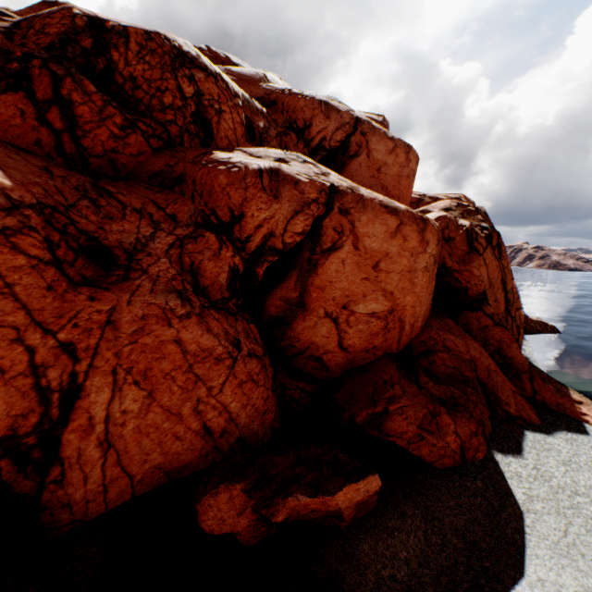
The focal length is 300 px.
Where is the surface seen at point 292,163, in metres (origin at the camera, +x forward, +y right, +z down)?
(17.36, -0.19, -7.78)

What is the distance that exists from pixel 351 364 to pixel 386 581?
9924 mm

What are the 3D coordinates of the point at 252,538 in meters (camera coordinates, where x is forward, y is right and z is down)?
(8.74, -1.27, 7.17)

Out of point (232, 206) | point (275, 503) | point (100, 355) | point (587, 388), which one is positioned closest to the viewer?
point (275, 503)

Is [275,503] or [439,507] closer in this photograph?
[275,503]

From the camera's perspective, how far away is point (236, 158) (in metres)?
14.7

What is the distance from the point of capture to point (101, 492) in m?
9.80

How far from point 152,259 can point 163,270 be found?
59cm

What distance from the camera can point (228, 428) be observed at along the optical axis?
476 inches

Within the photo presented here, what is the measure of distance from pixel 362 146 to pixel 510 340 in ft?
68.7

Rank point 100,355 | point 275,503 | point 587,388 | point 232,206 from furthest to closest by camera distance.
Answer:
point 587,388
point 232,206
point 100,355
point 275,503

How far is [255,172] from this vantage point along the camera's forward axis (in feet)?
46.1

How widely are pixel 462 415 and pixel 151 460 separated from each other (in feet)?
45.3

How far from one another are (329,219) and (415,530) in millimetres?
14117

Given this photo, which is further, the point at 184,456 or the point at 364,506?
the point at 184,456

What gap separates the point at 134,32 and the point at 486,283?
2795cm

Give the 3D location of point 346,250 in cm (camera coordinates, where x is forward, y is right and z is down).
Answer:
(1670, 284, -258)

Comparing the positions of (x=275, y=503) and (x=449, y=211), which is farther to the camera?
(x=449, y=211)

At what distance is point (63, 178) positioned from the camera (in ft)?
33.2

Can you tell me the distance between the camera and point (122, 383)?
10141 mm

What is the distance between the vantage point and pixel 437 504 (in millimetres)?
11430

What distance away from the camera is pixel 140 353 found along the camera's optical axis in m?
10.4

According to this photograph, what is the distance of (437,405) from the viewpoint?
578 inches
